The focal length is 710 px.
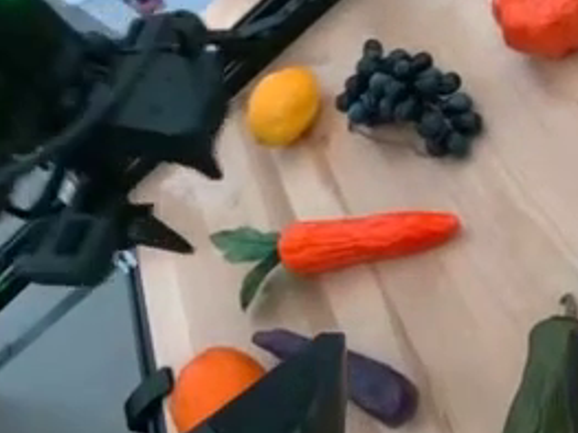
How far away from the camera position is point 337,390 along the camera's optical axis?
0.093 metres

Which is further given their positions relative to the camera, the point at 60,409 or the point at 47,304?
the point at 47,304

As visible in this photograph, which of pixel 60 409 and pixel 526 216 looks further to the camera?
pixel 60 409

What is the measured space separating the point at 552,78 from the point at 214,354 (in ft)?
1.041

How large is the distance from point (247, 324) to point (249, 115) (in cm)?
18.6

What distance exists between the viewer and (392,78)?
538 millimetres

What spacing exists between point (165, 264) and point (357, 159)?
0.755 ft

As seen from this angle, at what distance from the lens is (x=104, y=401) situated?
208.5 centimetres

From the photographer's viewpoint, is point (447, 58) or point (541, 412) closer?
point (541, 412)

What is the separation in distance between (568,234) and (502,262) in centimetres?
4.7

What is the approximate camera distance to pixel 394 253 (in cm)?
51.5

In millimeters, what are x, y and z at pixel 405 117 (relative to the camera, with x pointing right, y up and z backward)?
(88, 74, -529)

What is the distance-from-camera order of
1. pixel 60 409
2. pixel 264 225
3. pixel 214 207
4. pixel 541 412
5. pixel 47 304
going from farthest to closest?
pixel 47 304, pixel 60 409, pixel 214 207, pixel 264 225, pixel 541 412

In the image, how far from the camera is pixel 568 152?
0.462 metres

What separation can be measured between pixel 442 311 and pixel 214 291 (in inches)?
9.45

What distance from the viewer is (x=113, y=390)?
2.082 meters

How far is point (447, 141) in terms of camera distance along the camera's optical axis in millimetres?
522

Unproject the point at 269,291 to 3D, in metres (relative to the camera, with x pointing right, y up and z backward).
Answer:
(-0.014, -0.062, -0.596)

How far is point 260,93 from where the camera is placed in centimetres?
63.8

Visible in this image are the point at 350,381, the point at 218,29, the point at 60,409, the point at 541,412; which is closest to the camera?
the point at 541,412

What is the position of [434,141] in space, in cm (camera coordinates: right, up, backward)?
(11.0, 5.6, -52.6)

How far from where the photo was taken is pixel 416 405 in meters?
0.434

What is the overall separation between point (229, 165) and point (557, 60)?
337 mm
